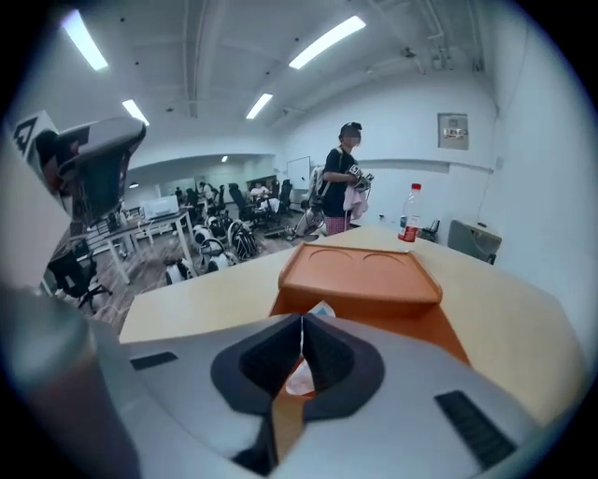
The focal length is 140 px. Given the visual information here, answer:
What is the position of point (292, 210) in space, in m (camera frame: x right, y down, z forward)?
(-0.246, -1.115, 4.934)

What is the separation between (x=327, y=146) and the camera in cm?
303.3

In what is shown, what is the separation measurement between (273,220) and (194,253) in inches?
83.40

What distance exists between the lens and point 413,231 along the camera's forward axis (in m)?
0.401

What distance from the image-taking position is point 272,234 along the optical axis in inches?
105.99

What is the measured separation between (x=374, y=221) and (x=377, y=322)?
9.859 feet

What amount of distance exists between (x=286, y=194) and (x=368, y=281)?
424.2 centimetres

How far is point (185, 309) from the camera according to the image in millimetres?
251

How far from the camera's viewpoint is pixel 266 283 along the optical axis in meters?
0.340

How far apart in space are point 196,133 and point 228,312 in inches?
208.70

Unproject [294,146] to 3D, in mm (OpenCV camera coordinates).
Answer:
(-161, -3054, 3993)

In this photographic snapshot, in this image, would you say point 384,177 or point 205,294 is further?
point 384,177

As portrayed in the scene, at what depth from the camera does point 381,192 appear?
2.452m

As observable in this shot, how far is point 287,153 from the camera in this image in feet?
14.563

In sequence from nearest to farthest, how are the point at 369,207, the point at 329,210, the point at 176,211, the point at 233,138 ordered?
1. the point at 329,210
2. the point at 176,211
3. the point at 369,207
4. the point at 233,138

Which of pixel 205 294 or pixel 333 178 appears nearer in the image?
pixel 205 294

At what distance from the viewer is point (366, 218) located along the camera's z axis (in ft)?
9.556

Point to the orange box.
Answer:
(360,271)
